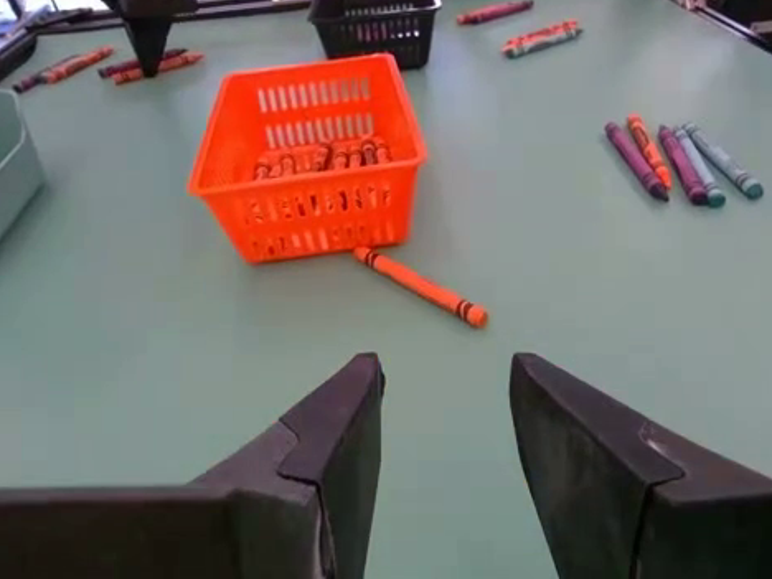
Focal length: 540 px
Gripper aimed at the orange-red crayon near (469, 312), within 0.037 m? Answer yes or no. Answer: no
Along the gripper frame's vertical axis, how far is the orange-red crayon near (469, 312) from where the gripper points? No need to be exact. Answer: Go 0.06 m down.
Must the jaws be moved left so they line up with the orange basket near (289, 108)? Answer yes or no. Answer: yes
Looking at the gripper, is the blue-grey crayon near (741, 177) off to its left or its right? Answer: The answer is right.
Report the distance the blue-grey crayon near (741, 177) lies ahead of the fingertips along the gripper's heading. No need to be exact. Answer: 0.28 m more.
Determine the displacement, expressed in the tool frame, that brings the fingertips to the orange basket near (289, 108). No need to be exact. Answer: Move the gripper 0.09 m left, 0.05 m up and 0.32 m forward.
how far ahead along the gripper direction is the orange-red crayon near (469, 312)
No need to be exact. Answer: 0.18 m or so.
